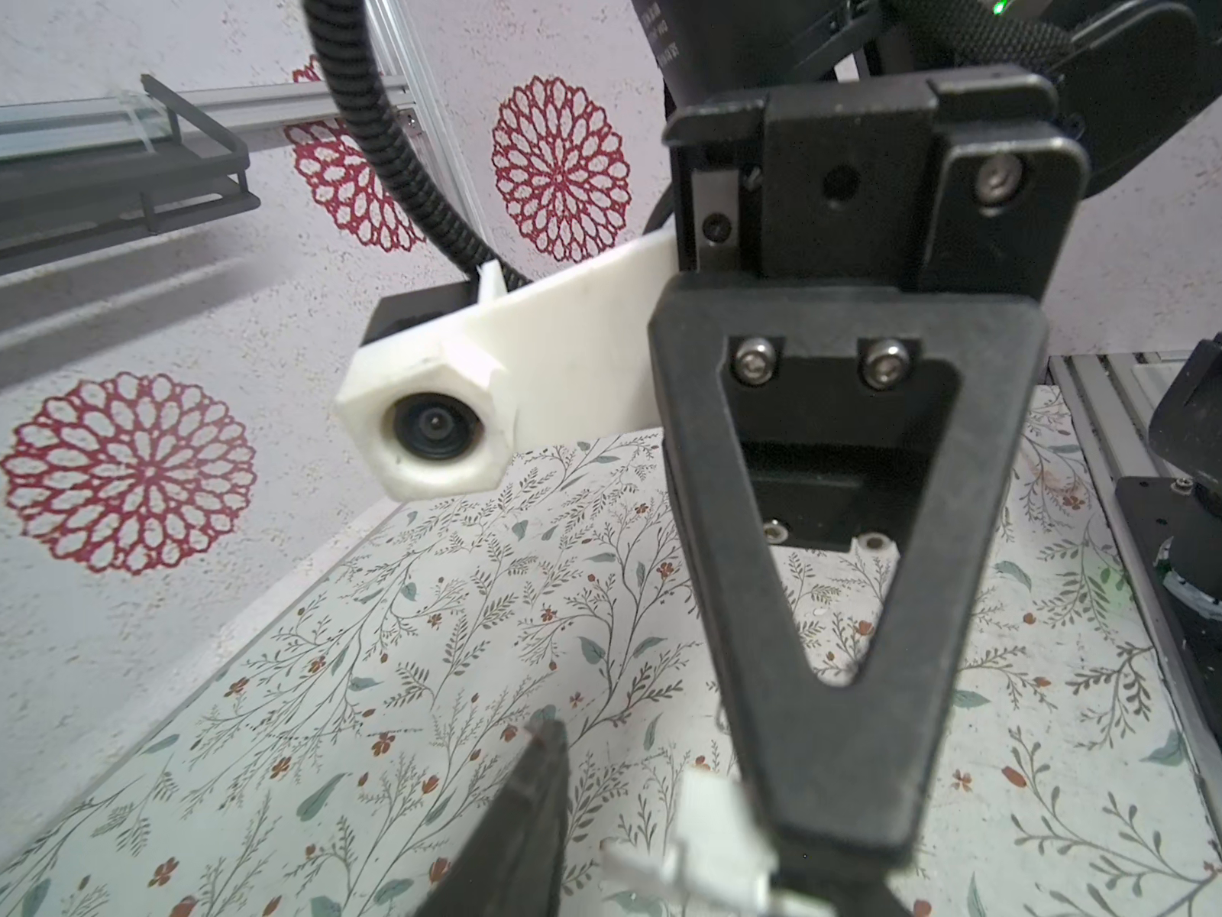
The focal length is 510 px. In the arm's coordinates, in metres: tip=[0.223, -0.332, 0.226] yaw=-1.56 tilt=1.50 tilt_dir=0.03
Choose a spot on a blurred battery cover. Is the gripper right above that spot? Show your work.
Blurred battery cover: at (690, 862)
Spot straight below the gripper: below the picture
Error right in the picture ≈ 0.010 m
Error up in the picture ≈ -0.027 m, ignoring height (the point only appears above the landing spot because of the viewpoint)
Picture right, in the arm's axes = (cos(yaw), sin(yaw)) = (cos(-1.56), sin(-1.56)) = (0.011, -1.000)
Picture up, in the arm's axes = (-sin(yaw), cos(yaw)) = (1.000, 0.011)
Move = error right × picture right + error up × picture up = 0.010 × (0.011, -1.000) + (-0.027) × (1.000, 0.011) = (-0.027, -0.010) m
Target = tip + move = (0.223, -0.332) + (-0.027, -0.010) = (0.196, -0.342) m
Distance to move = √((-0.027)² + (-0.010)²) = 0.029 m
Lined up (within 0.02 m)? 0.029 ≥ 0.02, so no
